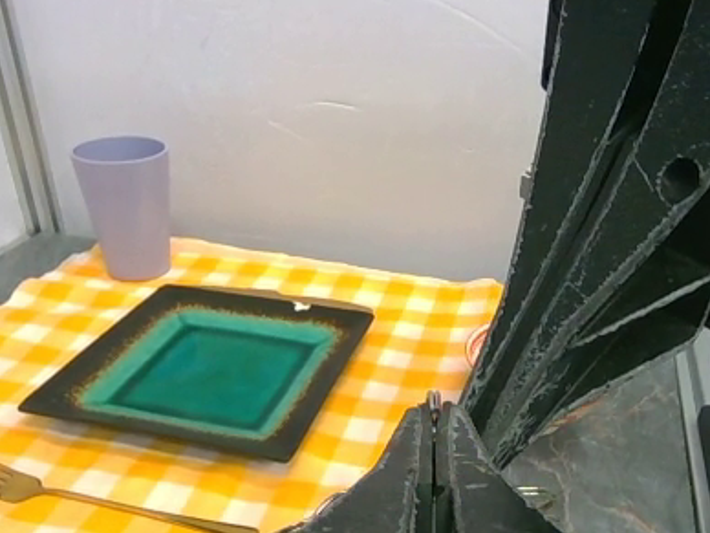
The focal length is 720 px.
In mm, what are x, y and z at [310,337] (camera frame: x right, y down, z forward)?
(-38, 63, 631)

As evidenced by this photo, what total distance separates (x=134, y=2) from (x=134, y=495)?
514 mm

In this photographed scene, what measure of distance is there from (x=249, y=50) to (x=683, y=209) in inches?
26.48

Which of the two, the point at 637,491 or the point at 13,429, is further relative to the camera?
the point at 13,429

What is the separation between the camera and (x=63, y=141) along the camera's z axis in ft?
2.859

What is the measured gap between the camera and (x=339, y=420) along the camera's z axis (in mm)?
542

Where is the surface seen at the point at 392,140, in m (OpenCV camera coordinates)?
(0.040, -0.127, 0.746)

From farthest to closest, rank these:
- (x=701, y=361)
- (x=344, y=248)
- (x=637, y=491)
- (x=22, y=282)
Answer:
(x=344, y=248) > (x=22, y=282) > (x=701, y=361) > (x=637, y=491)

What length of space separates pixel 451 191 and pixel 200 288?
268 millimetres

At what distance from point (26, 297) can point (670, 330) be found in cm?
65.9

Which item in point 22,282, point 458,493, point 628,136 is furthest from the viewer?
point 22,282

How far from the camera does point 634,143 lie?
5.68 inches

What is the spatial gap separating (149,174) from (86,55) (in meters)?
0.193

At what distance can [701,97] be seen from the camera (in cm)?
13.3

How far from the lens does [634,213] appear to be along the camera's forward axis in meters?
0.143

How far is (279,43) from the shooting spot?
74.5 cm

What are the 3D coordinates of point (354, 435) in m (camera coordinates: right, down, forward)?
(0.000, 0.125, 0.528)

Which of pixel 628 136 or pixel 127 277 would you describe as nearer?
pixel 628 136

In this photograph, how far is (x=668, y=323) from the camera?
184 mm

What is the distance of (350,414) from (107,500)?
0.584 feet

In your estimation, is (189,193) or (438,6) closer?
(438,6)

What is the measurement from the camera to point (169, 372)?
58.9cm

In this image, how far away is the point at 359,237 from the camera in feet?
2.636
